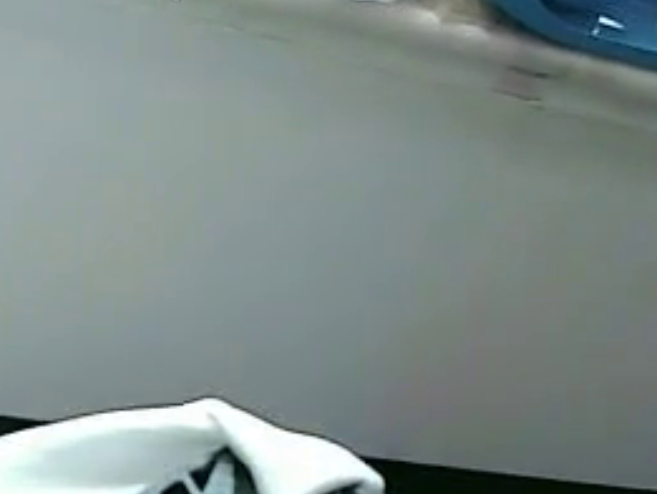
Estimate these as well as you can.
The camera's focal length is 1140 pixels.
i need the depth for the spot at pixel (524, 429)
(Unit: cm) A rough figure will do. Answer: About 63 cm
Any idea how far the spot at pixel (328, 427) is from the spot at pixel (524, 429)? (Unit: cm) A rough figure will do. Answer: About 11 cm
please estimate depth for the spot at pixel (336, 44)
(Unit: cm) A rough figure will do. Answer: About 46 cm
